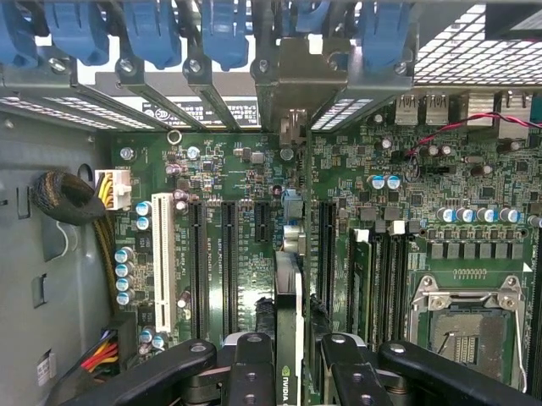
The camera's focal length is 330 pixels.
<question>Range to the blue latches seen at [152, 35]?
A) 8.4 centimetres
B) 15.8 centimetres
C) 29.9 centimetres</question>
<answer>A</answer>
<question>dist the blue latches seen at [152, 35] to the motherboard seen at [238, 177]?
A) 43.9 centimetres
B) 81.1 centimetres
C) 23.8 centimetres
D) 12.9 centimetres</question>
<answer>D</answer>
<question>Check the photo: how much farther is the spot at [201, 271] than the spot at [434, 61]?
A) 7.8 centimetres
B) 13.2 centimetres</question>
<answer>A</answer>
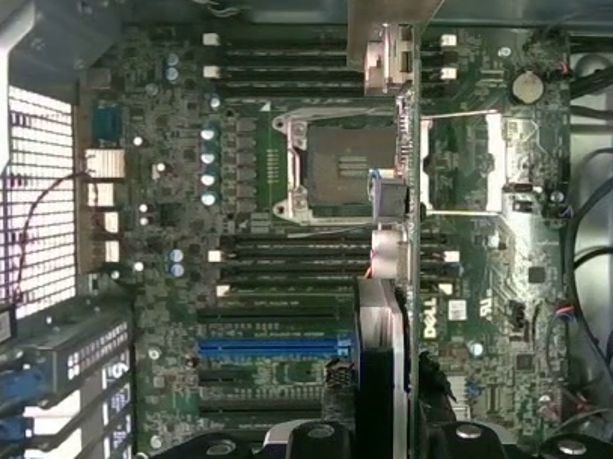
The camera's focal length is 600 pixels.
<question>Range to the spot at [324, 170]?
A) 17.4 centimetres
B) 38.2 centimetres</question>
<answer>B</answer>
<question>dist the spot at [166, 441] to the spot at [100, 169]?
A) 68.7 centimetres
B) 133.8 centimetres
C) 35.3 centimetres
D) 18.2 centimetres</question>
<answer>D</answer>
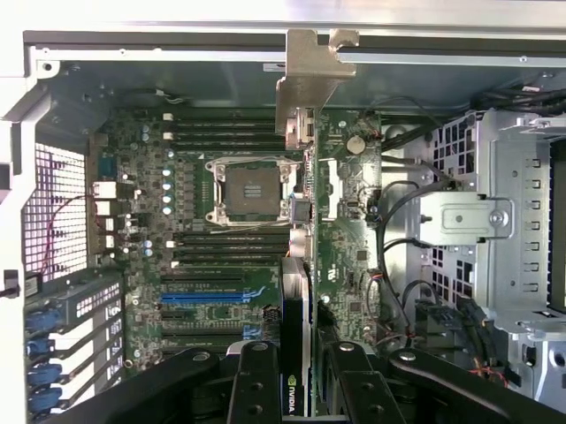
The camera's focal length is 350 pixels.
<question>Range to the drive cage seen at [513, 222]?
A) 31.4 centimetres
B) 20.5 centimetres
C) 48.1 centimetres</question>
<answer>A</answer>
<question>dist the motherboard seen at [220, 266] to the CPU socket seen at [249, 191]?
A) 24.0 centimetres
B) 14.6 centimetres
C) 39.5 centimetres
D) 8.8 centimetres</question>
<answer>D</answer>
